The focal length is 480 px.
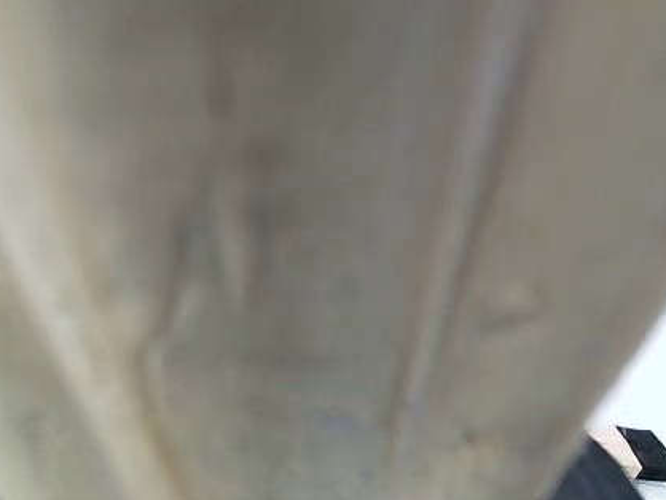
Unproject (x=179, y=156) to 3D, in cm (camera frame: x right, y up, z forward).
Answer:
(-1.7, 1.0, 5.2)

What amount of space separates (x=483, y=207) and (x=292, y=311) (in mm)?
23

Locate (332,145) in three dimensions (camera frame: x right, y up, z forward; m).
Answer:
(0.000, 0.011, 0.051)

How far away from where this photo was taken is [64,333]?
54 mm

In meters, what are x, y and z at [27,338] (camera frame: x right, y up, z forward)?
(-0.036, -0.010, 0.054)

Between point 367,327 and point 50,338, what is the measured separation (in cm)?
3.7

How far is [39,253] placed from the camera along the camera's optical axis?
53 millimetres

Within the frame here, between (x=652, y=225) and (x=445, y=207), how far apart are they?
0.023 meters

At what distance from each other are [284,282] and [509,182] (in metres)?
0.026

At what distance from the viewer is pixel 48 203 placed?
0.052 meters

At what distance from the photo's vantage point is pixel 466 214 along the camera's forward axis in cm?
5.1

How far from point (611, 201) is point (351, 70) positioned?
0.030m

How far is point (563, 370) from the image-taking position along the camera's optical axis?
2.29 inches

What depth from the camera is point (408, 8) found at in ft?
0.211

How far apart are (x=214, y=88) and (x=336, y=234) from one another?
0.066ft

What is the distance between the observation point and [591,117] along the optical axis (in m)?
0.051

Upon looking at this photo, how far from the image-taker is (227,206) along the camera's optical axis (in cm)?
5.2

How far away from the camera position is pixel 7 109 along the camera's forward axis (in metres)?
0.052
